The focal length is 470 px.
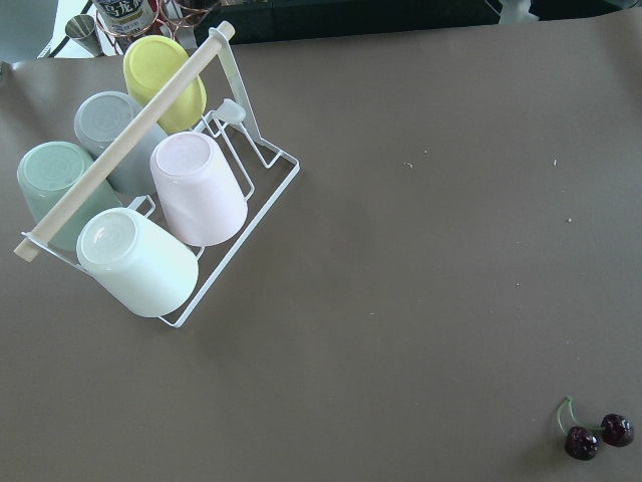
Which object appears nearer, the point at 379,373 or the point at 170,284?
the point at 170,284

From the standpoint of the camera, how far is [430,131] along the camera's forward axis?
0.552 m

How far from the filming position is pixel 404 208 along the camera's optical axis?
1.713 feet

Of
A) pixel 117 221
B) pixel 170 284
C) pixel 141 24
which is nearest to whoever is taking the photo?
pixel 117 221

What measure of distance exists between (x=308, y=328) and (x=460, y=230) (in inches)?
7.77

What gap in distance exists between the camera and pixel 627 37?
0.581 meters

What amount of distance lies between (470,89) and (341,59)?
0.540 ft

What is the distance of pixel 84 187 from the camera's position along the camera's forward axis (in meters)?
0.352

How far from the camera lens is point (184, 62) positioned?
0.410 metres

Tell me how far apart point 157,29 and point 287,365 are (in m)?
0.486

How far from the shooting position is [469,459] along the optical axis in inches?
17.23

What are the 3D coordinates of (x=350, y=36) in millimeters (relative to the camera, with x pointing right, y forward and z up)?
(37, 601, 266)

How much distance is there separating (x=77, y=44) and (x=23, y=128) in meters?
0.148

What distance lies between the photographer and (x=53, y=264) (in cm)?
51.7

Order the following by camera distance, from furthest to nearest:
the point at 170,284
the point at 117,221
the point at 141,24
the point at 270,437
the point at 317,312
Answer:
1. the point at 141,24
2. the point at 317,312
3. the point at 270,437
4. the point at 170,284
5. the point at 117,221

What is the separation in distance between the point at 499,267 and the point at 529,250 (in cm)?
3.9

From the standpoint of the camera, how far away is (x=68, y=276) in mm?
512

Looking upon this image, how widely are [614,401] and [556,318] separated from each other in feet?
0.299

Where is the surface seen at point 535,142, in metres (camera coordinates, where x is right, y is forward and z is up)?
(0.248, 0.542, 0.118)

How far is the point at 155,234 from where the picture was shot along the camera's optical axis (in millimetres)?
369

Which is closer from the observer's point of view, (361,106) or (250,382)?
(250,382)

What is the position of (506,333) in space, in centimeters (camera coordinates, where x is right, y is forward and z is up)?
(18.7, 47.4, -9.2)

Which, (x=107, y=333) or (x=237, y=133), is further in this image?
(x=237, y=133)
